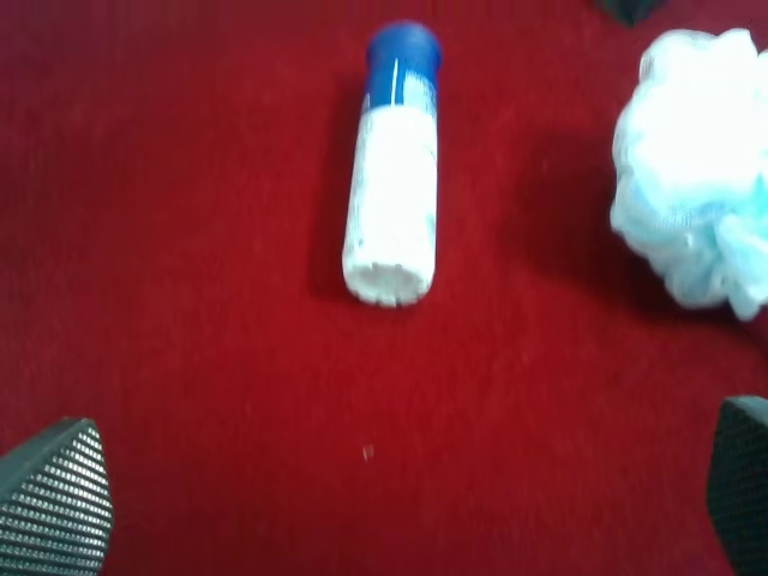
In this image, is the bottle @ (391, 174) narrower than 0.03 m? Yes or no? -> no
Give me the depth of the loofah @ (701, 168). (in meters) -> 0.352 m
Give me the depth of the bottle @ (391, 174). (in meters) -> 0.399 m
